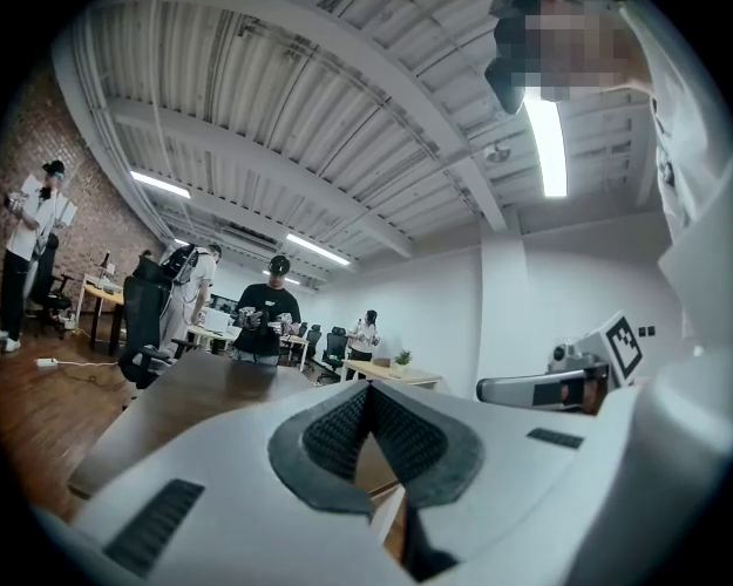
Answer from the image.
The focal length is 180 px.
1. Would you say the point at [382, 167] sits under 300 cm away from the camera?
Yes.
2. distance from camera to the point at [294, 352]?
Around 425.1 cm.
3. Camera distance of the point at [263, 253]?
Around 401.7 cm.
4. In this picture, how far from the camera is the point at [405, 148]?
Around 152.1 cm.
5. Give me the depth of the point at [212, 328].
Around 171.6 cm.
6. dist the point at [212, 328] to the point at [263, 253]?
Around 280.1 cm.
